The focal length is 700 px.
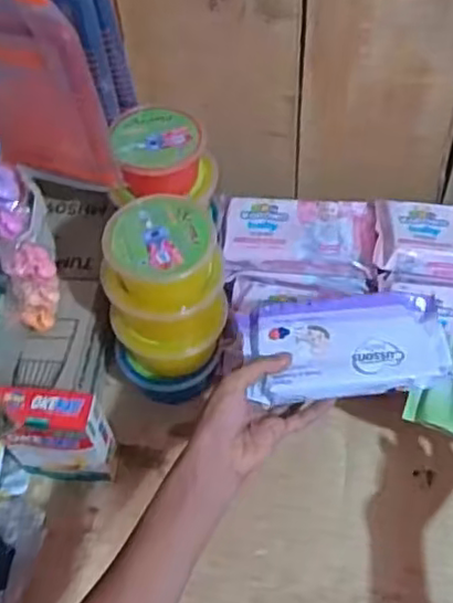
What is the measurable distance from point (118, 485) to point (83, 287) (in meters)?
0.217

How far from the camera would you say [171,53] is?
789 millimetres

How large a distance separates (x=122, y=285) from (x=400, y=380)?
26.4 centimetres

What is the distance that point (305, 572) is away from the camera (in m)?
0.663

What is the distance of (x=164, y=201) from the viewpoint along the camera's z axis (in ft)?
2.077

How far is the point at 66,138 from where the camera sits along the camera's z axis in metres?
0.656

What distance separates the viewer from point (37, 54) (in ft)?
1.994

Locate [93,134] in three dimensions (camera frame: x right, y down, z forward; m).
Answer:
(-0.122, -0.153, 0.649)

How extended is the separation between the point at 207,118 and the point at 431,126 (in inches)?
10.57

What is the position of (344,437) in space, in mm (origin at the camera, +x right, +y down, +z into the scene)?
(128, 149, 750)

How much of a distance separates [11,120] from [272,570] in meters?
0.489

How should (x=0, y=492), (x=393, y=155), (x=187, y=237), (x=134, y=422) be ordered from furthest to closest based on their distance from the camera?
(x=393, y=155) > (x=134, y=422) > (x=0, y=492) > (x=187, y=237)

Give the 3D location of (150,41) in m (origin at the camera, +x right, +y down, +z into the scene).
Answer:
(-0.083, -0.284, 0.778)

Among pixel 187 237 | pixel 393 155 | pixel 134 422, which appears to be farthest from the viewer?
pixel 393 155

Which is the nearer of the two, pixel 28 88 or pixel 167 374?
pixel 28 88

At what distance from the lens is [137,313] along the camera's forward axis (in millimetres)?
655

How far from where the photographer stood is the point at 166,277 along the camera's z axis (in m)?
0.603

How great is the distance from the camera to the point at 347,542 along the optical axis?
68.4 centimetres

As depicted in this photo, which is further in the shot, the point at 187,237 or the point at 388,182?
the point at 388,182

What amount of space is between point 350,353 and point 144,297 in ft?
0.638

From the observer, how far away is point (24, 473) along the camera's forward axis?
29.09 inches

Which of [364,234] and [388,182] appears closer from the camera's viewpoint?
[364,234]

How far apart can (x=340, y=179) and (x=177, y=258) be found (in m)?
0.392
